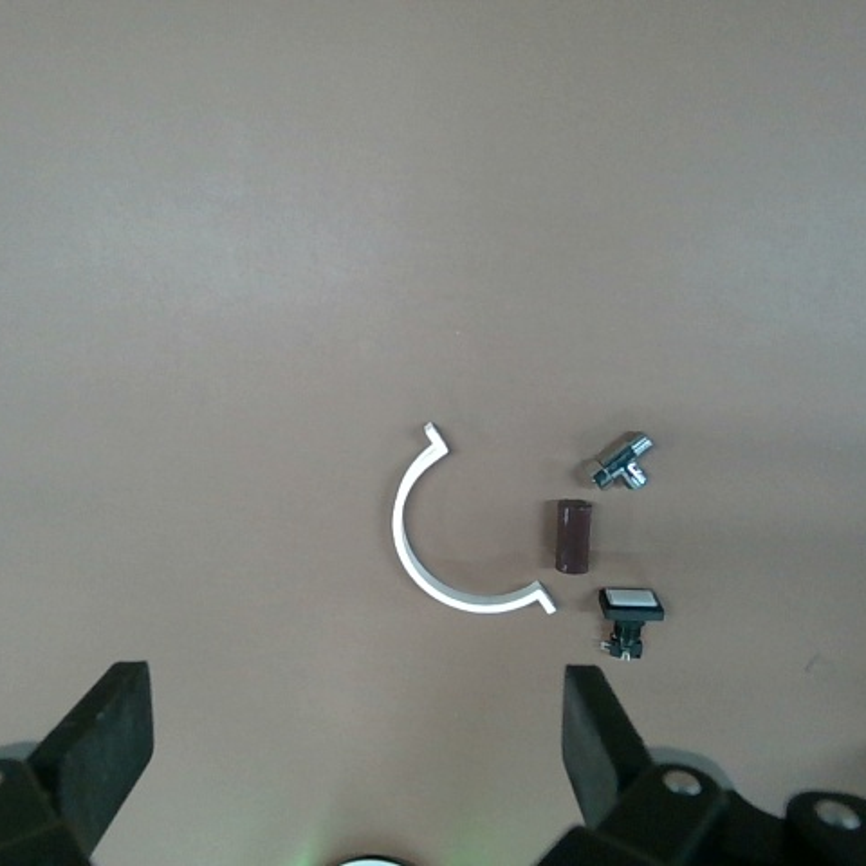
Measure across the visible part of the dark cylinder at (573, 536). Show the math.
Physical size ≈ 6.4 cm
Endpoints: (571, 573), (575, 501)
Size in the image = √((575 − 571)² + (573 − 501)²) = 72 px
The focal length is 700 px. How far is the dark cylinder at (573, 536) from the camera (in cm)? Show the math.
Depth = focal length × physical size / size in the image = 700 × 6.4 / 72 = 62.2 cm
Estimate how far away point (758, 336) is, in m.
0.589
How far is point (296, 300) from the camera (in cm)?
61.2
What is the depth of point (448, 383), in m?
0.614
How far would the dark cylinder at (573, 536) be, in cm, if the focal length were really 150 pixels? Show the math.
Depth = focal length × physical size / size in the image = 150 × 6.4 / 72 = 13.3 cm
